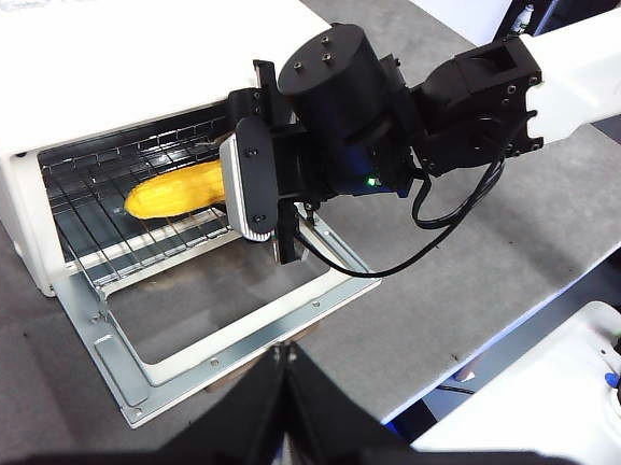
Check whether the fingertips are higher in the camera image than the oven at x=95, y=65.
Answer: no
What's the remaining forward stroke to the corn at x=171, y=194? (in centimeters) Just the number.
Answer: 32.4
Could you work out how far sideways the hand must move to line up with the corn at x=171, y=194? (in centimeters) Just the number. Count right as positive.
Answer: -10.2
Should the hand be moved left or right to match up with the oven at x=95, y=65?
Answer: left
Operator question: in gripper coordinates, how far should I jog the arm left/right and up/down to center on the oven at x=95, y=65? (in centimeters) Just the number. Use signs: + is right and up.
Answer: [-15.4, 7.9]
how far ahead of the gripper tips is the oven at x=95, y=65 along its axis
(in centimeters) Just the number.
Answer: 32.1
